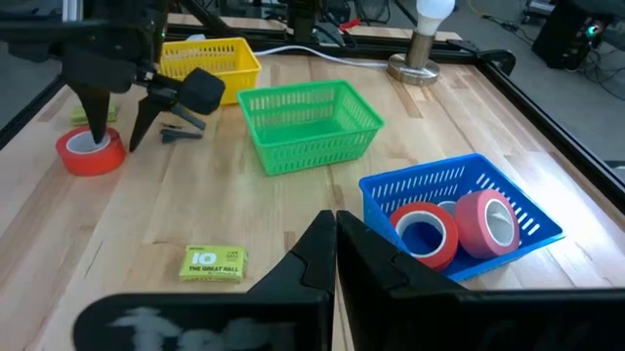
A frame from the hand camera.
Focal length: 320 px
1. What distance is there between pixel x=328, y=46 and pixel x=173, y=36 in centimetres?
29.5 cm
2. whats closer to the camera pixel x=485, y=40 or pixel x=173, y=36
Pixel x=173, y=36
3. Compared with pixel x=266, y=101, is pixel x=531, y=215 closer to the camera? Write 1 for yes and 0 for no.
1
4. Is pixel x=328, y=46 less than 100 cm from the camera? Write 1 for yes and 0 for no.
1
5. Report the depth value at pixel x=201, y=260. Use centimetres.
27.1 cm
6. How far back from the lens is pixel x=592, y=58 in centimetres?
295.9 cm
